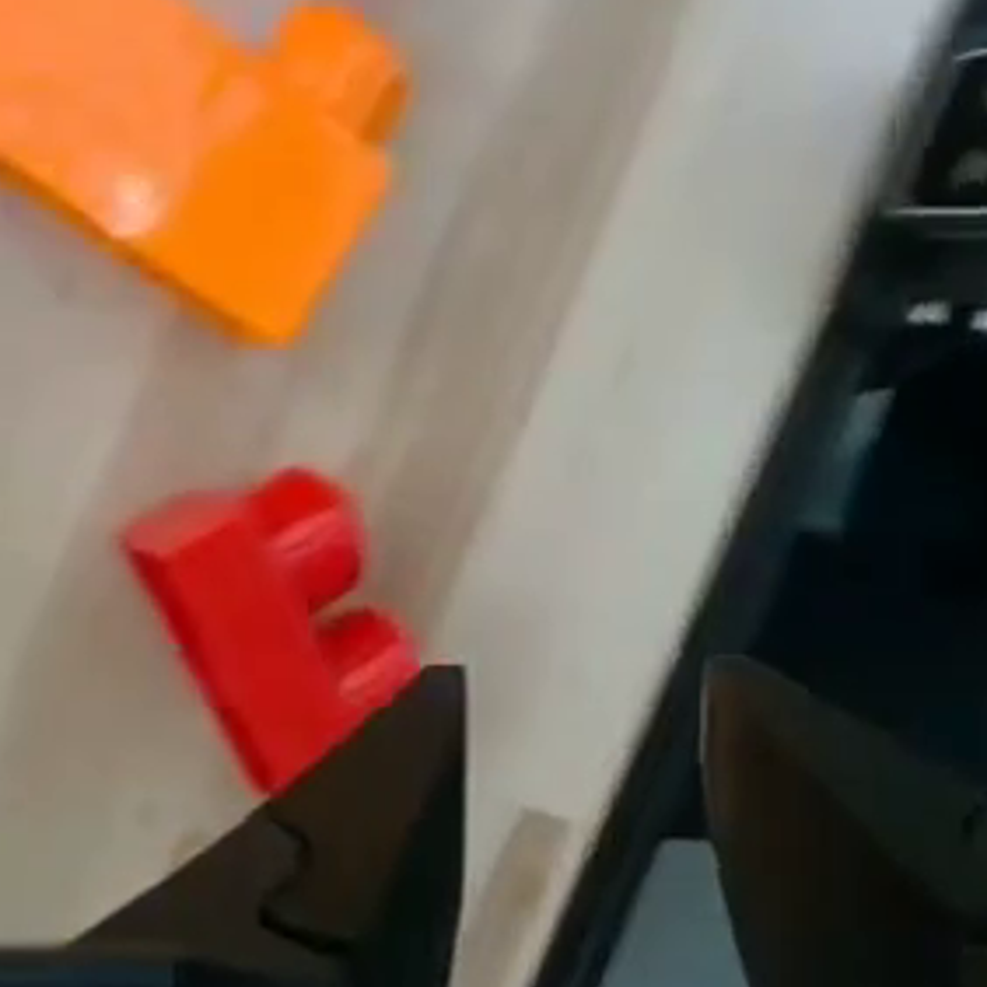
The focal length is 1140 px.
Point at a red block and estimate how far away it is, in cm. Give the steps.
Position in the image: (246, 554)
Opposite edges: (191, 664), (363, 570)
Apparent span = sqrt((363 - 191)^2 + (664 - 570)^2) = 196 px
Real span: about 3.6 cm
Depth = focal length * real span / apparent span = 1140 * 3.6 / 196 = 20.9 cm
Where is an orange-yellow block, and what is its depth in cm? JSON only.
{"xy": [201, 145], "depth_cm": 18.3}
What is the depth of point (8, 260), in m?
0.20
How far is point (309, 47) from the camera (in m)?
0.20
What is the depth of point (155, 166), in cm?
18.1
